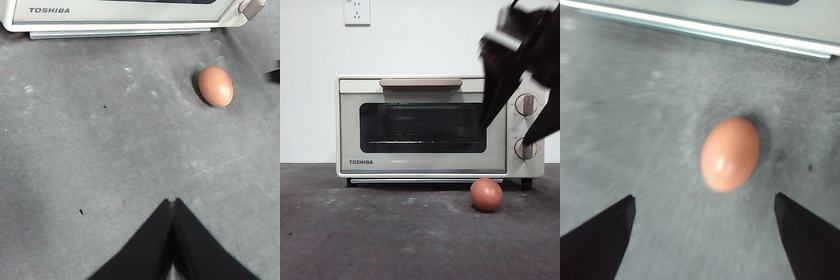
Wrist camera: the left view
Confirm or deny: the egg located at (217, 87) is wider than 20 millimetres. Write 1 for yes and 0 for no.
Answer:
1
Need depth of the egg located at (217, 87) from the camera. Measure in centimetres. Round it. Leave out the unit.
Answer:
46
